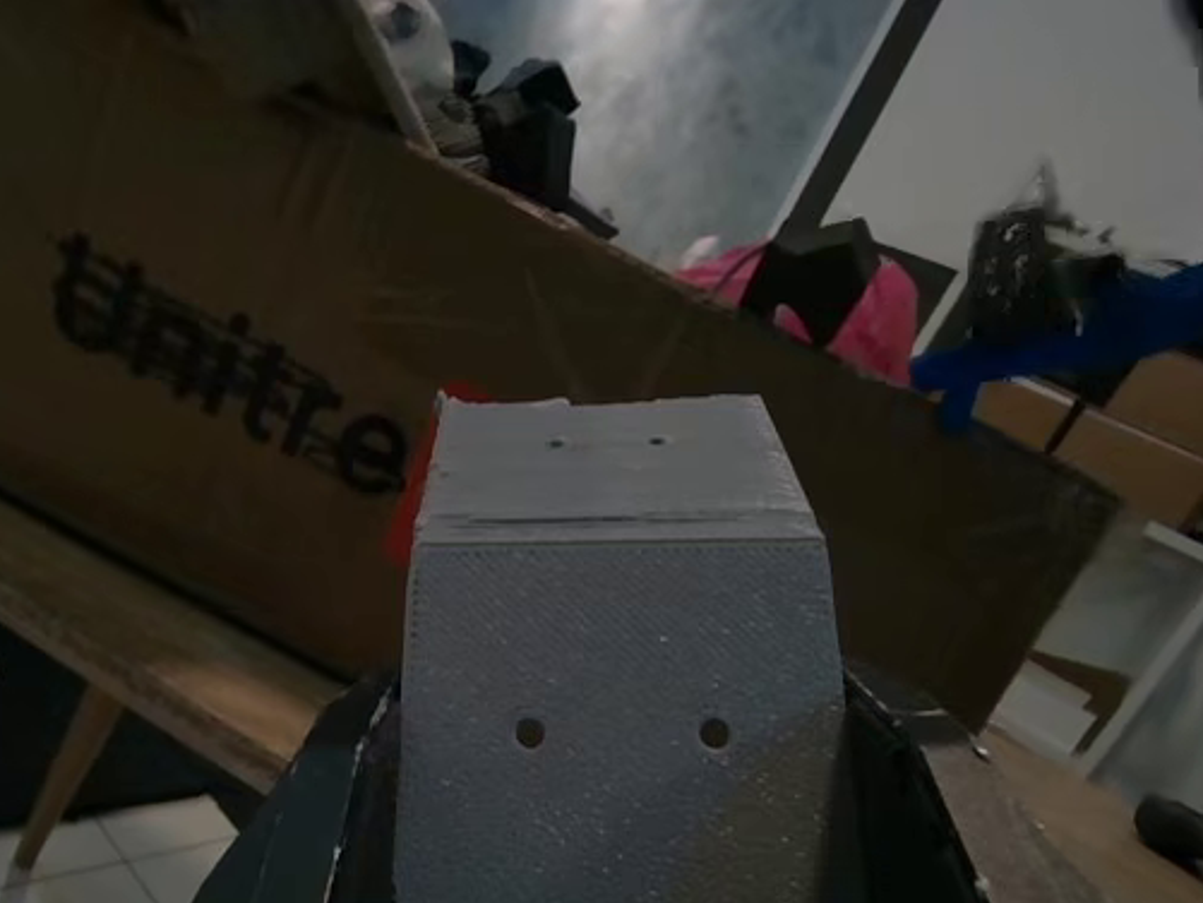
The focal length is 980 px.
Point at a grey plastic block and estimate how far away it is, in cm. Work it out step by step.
Position in the image: (627, 800)
Edge pixels: (404, 686), (841, 686)
Apparent size = 841 - 404 = 437 px
Physical size ~ 4.2 cm
Depth = focal length * physical size / apparent size = 980 * 4.2 / 437 = 9.4 cm
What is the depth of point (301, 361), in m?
0.358
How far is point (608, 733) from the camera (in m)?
0.093
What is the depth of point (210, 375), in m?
0.367
